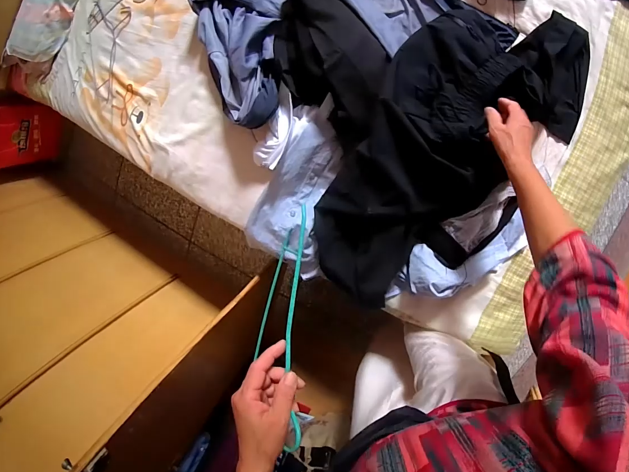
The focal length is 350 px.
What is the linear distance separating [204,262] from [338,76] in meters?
1.070

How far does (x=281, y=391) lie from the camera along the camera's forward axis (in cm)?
33.8

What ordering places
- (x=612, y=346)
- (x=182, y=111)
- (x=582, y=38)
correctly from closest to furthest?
(x=612, y=346), (x=582, y=38), (x=182, y=111)

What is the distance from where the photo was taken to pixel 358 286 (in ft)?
2.155

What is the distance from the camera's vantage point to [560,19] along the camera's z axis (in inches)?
17.59

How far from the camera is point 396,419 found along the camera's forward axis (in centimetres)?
48.2

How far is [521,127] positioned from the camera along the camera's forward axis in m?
0.406

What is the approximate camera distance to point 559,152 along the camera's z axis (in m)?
0.535

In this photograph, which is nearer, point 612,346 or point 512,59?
point 612,346

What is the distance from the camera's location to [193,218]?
135.0cm

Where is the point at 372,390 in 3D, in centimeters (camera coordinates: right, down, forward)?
(12.5, 36.4, 74.4)

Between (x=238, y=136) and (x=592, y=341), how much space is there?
2.255 feet

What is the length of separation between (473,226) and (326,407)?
109.5 cm

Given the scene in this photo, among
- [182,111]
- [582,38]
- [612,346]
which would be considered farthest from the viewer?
[182,111]

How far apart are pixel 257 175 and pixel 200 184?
151 millimetres

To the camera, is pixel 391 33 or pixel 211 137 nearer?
pixel 391 33

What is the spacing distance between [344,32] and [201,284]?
1.123 m

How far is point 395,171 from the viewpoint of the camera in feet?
1.718

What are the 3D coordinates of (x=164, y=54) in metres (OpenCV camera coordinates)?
(-0.385, -0.428, 0.700)

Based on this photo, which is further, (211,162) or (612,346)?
(211,162)

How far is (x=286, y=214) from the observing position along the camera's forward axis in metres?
0.699

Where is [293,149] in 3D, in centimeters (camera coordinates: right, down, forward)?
(-4.2, -16.1, 62.9)

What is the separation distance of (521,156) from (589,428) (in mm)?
366
